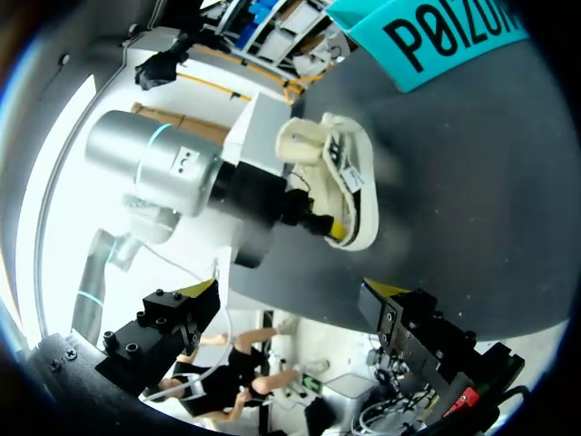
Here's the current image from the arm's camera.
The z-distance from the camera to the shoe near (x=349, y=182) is 25.8 cm.
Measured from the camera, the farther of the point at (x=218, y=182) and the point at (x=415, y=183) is the point at (x=415, y=183).
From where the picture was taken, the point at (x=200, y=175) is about 17.2 cm away.
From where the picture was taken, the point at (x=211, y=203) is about 19.6 cm away.
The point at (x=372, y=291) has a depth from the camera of 9.2 cm.
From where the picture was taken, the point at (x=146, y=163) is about 15.1 cm away.
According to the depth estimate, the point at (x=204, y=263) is 145.7 cm from the camera.
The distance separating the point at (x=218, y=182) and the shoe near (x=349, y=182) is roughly 17.3 cm.
